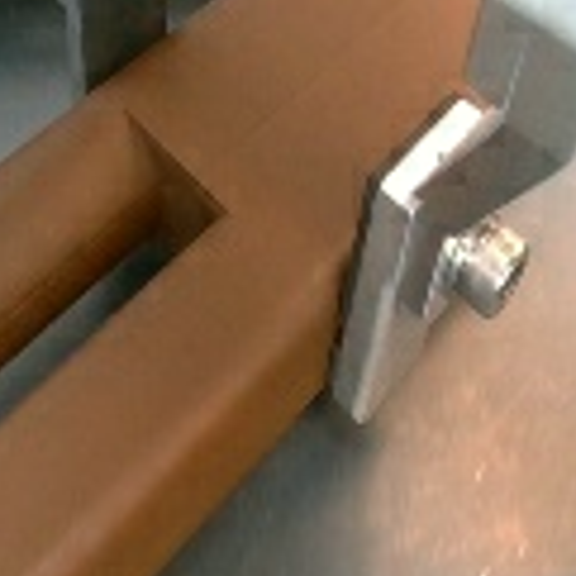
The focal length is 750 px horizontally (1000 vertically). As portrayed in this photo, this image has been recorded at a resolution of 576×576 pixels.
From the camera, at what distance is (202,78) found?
161 mm

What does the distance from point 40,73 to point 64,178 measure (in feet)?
0.201

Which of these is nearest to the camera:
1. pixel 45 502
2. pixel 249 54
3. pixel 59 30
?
pixel 45 502

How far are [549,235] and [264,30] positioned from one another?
0.074 metres

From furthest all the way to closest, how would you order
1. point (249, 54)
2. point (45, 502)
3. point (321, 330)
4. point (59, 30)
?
point (59, 30) > point (249, 54) > point (321, 330) > point (45, 502)

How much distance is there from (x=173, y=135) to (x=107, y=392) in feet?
0.159

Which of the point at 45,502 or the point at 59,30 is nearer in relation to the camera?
the point at 45,502

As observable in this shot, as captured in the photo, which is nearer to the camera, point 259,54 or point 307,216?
point 307,216

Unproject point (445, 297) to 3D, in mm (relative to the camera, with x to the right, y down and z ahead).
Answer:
(26, 1, 129)

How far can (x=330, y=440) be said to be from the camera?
148 mm

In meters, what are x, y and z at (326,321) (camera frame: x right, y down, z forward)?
(0.007, 0.005, 0.141)

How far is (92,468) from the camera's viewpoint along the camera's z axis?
0.113 metres

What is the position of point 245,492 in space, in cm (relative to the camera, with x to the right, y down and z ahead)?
(-0.8, 2.9, 14.0)

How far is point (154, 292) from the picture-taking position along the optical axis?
0.430 ft

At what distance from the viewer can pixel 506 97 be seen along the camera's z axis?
11.8 cm

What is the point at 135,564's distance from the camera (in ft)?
0.395

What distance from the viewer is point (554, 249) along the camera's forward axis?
18.0cm

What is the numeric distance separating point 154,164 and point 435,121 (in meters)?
0.058

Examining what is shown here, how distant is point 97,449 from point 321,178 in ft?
0.197

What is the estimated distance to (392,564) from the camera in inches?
5.33

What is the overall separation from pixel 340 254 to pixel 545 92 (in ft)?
0.131

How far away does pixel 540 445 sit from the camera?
152mm
